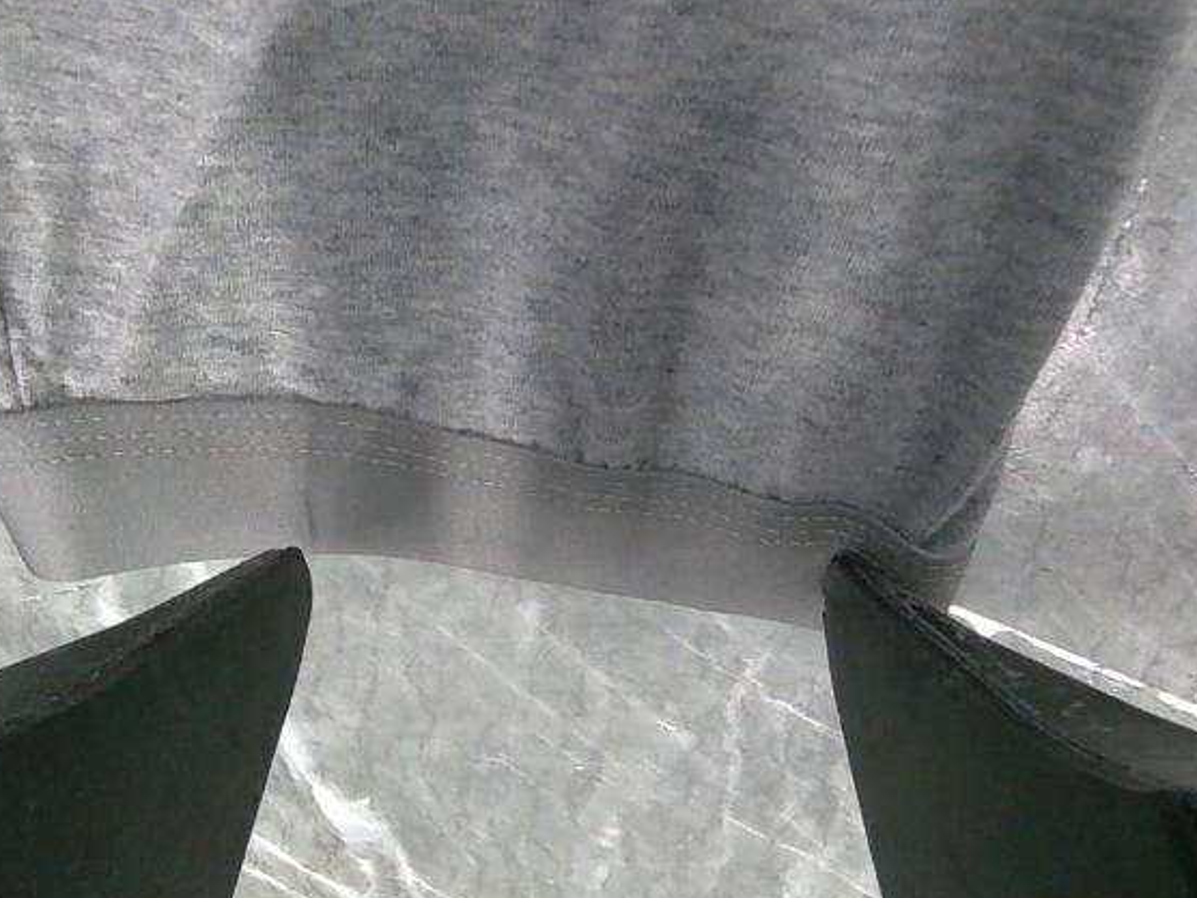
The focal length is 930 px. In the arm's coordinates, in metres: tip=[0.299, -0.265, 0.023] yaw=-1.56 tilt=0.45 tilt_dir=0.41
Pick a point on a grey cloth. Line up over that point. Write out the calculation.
Grey cloth: at (621, 207)
Going straight down, the gripper lands at: (574, 552)
Offset right in the picture ≈ 0.008 m
Offset up in the picture ≈ 0.058 m
Picture right, in the arm's axes = (cos(yaw), sin(yaw)) = (cos(-1.56), sin(-1.56)) = (0.011, -1.000)
Picture up, in the arm's axes = (-sin(yaw), cos(yaw)) = (1.000, 0.011)
Move = offset right × picture right + offset up × picture up = 0.008 × (0.011, -1.000) + 0.058 × (1.000, 0.011) = (0.058, -0.007) m
Goal = tip + move = (0.299, -0.265) + (0.058, -0.007) = (0.357, -0.272) m
Distance to move = √(0.058² + (-0.007)²) = 0.058 m
Lined up to begin with (within 0.02 m)? 0.058 ≥ 0.02, so no
